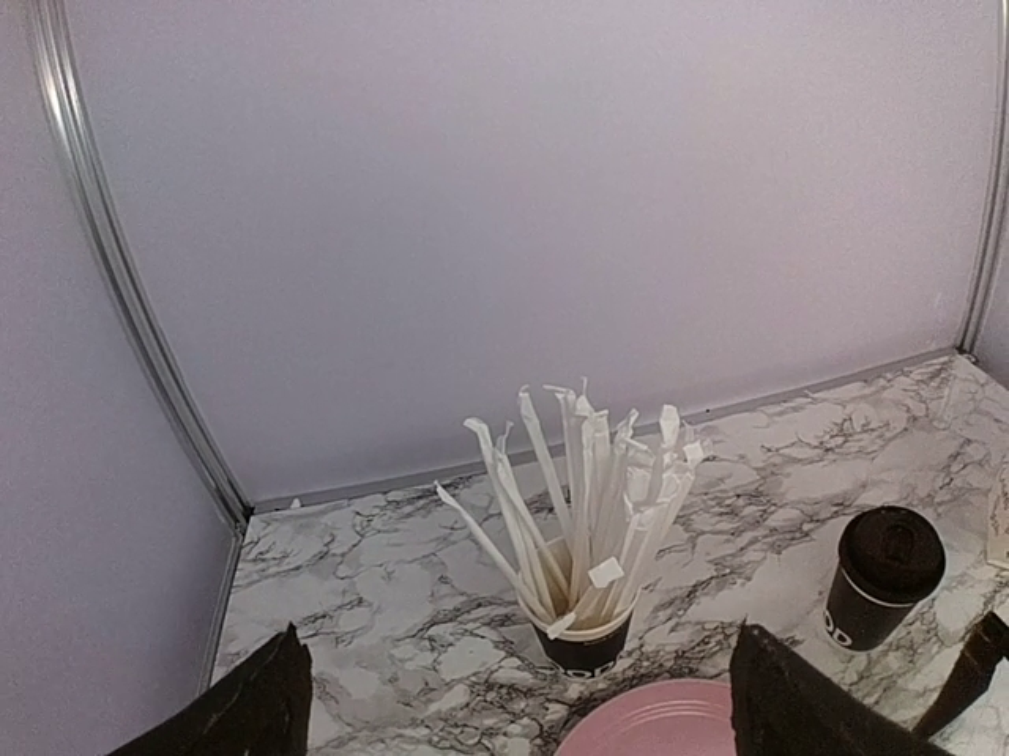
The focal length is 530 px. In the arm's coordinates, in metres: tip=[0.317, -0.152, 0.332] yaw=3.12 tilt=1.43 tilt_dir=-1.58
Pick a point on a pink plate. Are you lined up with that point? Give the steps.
Pink plate: at (678, 717)
Going straight down, the gripper lands: below the image
Gap right in the image ≈ 0.085 m
Gap up in the image ≈ 0.100 m
Image right, in the arm's axes = (cos(yaw), sin(yaw)) = (cos(3.12), sin(3.12)) = (-1.000, 0.022)
Image up, in the arm's axes = (-sin(yaw), cos(yaw)) = (-0.022, -1.000)
Move = gap right · image right + gap up · image up = 0.085 · (-1.000, 0.022) + 0.100 · (-0.022, -1.000) = (-0.087, -0.098) m
Target = tip + move = (0.317, -0.152) + (-0.087, -0.098) = (0.230, -0.250) m
Length of the move = √((-0.087)² + (-0.098)²) = 0.131 m
Lined up (within 0.02 m)? 0.131 ≥ 0.02, so no
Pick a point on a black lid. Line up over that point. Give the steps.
Black lid: at (891, 552)
Going straight down, the gripper lands: below the image
Gap right in the image ≈ 0.246 m
Gap up in the image ≈ 0.141 m
Image right, in the arm's axes = (cos(yaw), sin(yaw)) = (cos(3.12), sin(3.12)) = (-1.000, 0.022)
Image up, in the arm's axes = (-sin(yaw), cos(yaw)) = (-0.022, -1.000)
Move = gap right · image right + gap up · image up = 0.246 · (-1.000, 0.022) + 0.141 · (-0.022, -1.000) = (-0.249, -0.136) m
Target = tip + move = (0.317, -0.152) + (-0.249, -0.136) = (0.068, -0.288) m
Length of the move = √((-0.249)² + (-0.136)²) = 0.284 m
Lined up to begin with (within 0.02 m)? 0.284 ≥ 0.02, so no
